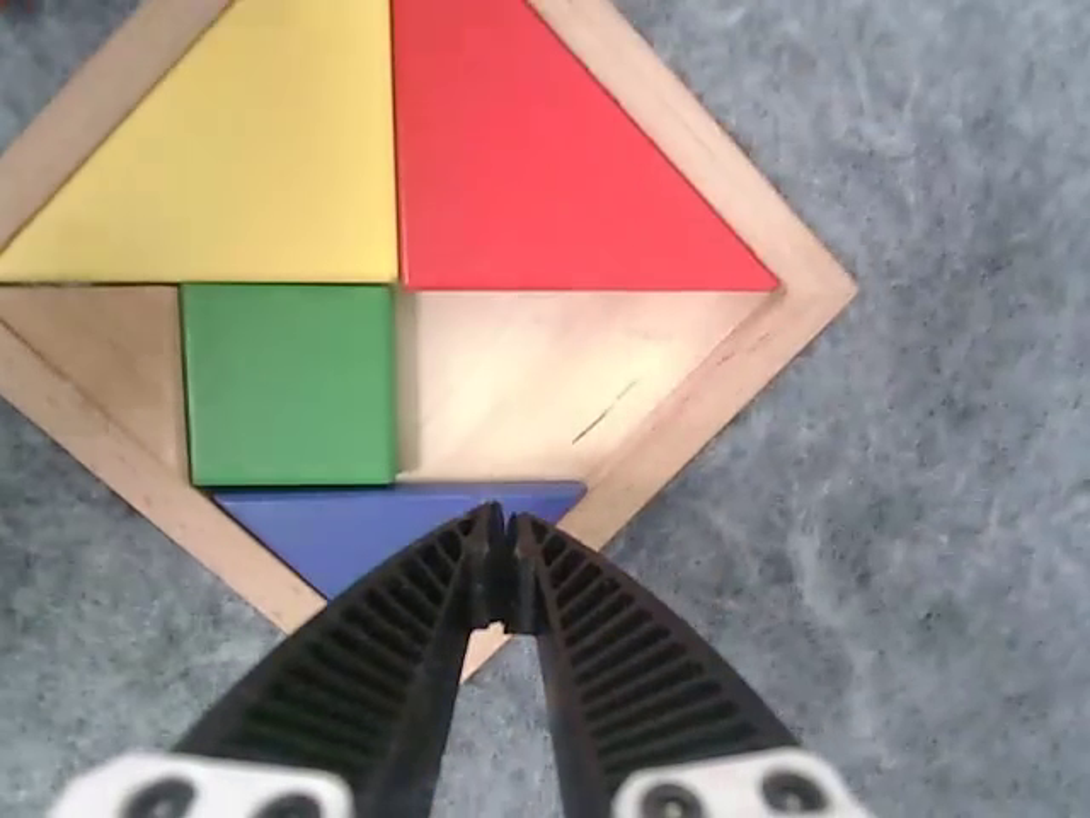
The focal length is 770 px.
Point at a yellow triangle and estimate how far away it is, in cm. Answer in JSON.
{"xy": [258, 169], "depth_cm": 13.1}
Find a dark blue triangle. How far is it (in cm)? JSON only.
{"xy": [368, 520], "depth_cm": 14.4}
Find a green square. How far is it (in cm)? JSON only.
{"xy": [286, 384], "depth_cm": 13.8}
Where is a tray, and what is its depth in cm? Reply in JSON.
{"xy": [816, 293], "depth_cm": 14.3}
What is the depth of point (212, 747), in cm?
7.8
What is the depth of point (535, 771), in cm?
16.2
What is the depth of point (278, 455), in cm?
14.0
